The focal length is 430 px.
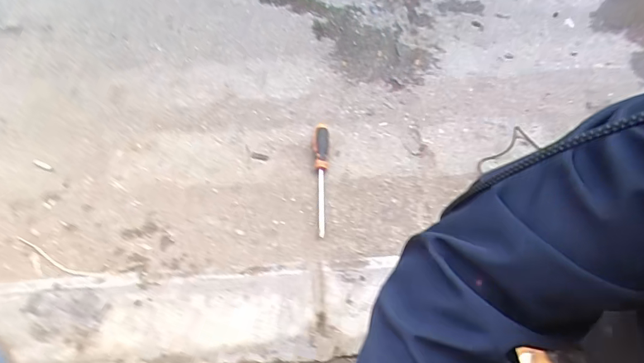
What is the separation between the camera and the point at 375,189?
2.861 feet

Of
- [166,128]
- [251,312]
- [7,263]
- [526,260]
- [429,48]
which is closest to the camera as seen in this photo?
[526,260]

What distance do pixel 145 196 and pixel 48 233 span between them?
7.44 inches

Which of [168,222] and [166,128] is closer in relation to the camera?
[168,222]

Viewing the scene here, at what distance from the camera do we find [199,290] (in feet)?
1.904

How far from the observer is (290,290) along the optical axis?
0.584 metres

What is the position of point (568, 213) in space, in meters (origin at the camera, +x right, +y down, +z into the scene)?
(0.123, 0.016, 0.214)

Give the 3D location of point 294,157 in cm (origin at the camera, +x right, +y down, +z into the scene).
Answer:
(-5.9, -5.1, 91.2)

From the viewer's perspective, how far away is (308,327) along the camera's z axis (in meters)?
0.559

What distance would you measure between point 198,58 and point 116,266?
57.6 cm

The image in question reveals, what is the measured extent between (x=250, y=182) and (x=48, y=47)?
71.2 cm

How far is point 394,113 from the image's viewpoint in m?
0.973

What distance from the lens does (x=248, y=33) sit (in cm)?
115.6

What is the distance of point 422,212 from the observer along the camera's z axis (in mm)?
846

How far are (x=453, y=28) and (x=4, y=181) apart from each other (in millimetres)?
1101

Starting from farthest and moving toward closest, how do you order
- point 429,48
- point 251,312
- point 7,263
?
point 429,48, point 7,263, point 251,312

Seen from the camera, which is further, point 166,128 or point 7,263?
point 166,128

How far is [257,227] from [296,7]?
2.391 feet

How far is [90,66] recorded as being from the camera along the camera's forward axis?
108.8 cm

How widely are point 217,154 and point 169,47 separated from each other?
414 millimetres

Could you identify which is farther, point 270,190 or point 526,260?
point 270,190

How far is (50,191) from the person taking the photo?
34.51 inches

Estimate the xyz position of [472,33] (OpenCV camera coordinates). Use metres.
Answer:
(0.386, -0.378, 1.094)
